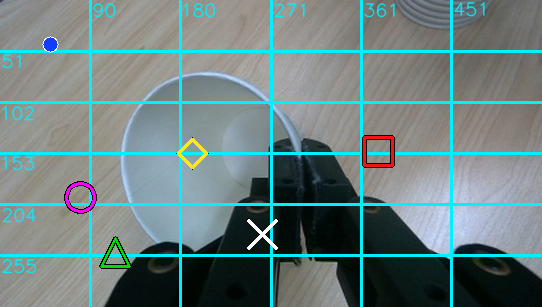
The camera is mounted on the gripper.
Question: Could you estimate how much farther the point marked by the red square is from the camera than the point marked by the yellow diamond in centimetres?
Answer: 3.3

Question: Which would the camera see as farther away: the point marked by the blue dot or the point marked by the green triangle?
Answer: point marked by the blue dot

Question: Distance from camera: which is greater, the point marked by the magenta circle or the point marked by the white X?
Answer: point marked by the magenta circle

